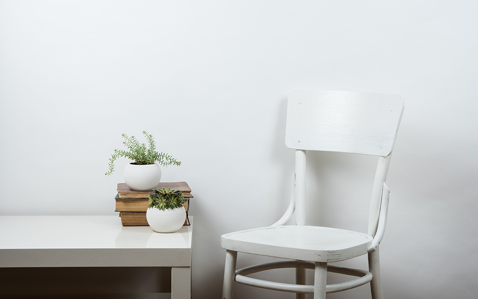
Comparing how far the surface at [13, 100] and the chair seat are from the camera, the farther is the surface at [13, 100].
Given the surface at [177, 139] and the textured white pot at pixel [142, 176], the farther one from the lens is the surface at [177, 139].
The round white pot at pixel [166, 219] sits 140 centimetres from the camera.
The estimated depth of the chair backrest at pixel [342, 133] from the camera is 159 centimetres.
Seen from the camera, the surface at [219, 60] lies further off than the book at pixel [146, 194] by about 23 centimetres.
